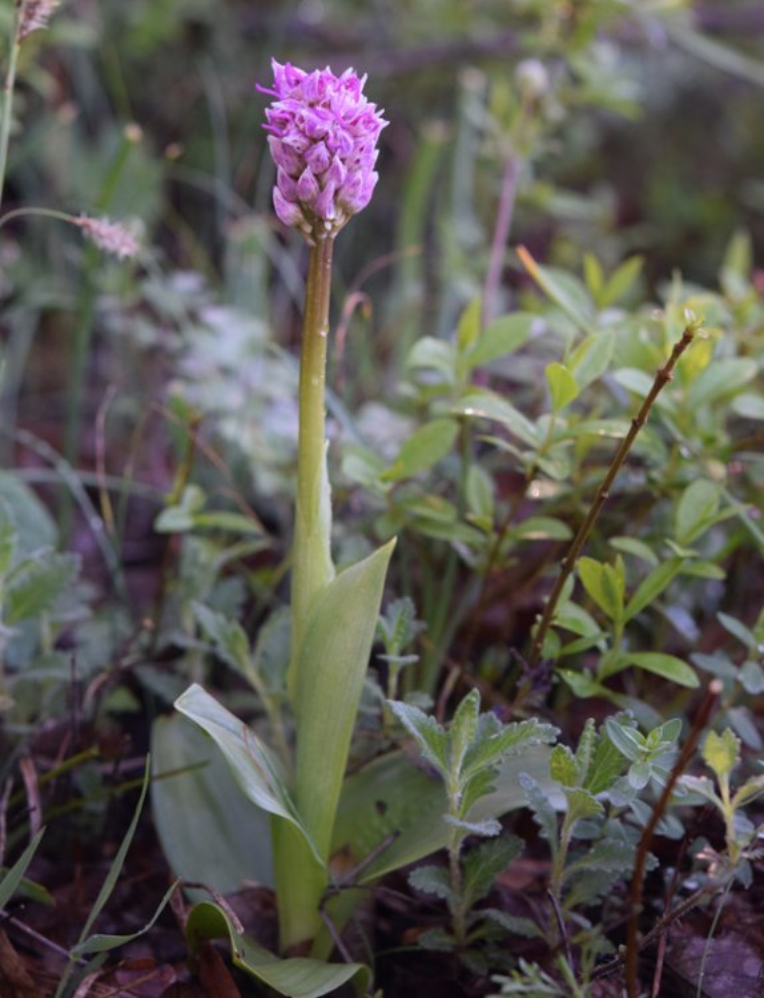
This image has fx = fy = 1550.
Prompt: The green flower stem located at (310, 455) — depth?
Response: approximately 397 millimeters

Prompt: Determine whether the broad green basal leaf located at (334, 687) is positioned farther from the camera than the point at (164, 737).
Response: no

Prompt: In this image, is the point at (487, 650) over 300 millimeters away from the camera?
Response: yes

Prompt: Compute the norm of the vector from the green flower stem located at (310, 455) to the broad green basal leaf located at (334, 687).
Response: approximately 60 millimeters

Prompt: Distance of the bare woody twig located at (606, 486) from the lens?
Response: approximately 385 millimeters

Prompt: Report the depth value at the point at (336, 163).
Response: approximately 370 millimeters

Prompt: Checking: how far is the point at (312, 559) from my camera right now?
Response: approximately 404 millimeters

